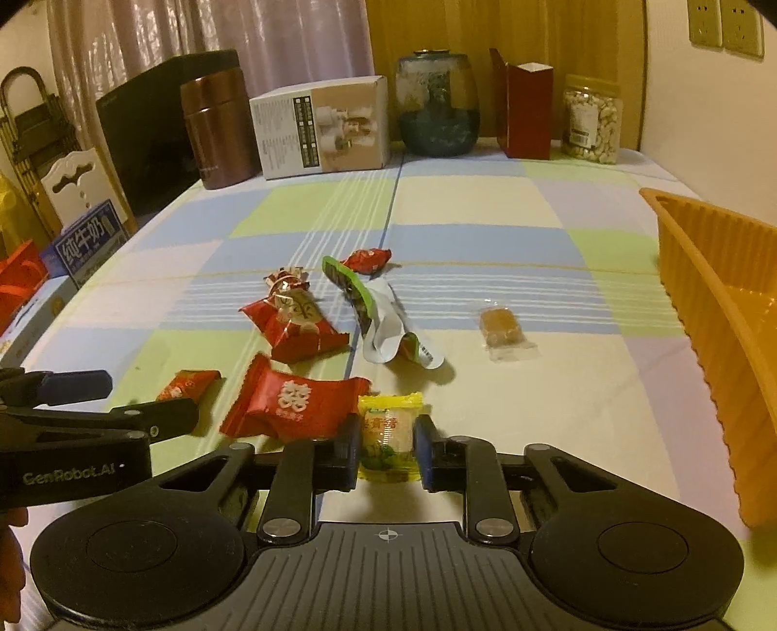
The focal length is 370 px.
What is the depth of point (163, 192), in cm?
74.5
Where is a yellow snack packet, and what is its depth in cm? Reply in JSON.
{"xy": [387, 417], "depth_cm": 13.9}
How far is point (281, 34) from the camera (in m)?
1.01
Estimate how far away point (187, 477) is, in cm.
7.1
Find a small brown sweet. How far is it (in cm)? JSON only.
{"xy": [500, 327], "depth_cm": 20.4}
